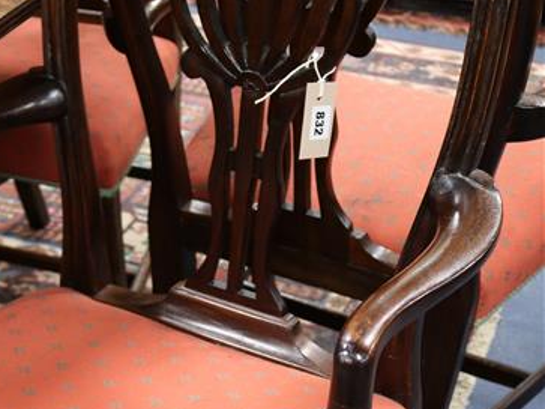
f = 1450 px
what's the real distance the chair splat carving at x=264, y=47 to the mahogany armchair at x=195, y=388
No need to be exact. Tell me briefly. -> Around 1 ft, point to point.
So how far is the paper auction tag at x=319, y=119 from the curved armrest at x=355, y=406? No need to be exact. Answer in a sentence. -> That's roughly 1 ft.
